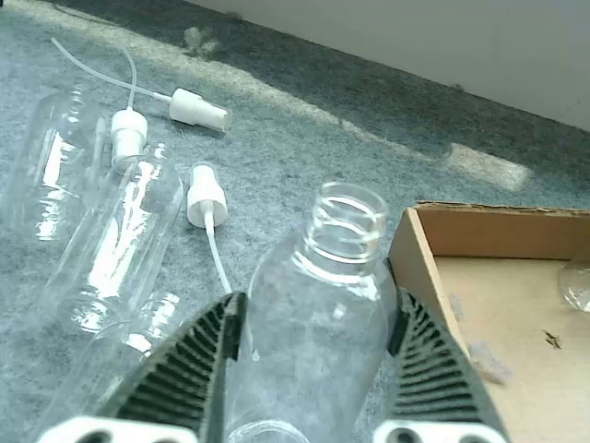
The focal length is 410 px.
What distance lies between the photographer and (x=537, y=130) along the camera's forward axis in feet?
1.24

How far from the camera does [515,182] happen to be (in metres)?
0.32

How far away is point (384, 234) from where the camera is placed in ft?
0.87

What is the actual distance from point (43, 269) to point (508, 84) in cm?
40.2

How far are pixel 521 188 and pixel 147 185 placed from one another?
27.0 cm

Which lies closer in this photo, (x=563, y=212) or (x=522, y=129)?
(x=563, y=212)

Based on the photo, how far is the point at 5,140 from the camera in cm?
26.9

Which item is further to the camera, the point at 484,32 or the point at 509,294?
the point at 484,32

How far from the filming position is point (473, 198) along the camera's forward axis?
0.30 metres

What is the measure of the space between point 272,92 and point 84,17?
0.675 ft

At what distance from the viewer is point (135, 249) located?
22.8cm

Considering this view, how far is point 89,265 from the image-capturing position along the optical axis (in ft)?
0.71

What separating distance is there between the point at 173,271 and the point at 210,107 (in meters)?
0.13

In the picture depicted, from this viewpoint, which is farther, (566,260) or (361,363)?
(566,260)

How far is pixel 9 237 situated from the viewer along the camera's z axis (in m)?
0.22

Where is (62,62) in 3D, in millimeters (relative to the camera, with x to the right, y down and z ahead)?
(-199, -131, 340)

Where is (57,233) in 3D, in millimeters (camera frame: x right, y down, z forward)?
(-135, 6, 227)

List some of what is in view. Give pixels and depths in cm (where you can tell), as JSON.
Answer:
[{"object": "upright clear bottle", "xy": [345, 227]}, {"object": "cardboard box", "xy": [411, 255], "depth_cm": 21.4}]
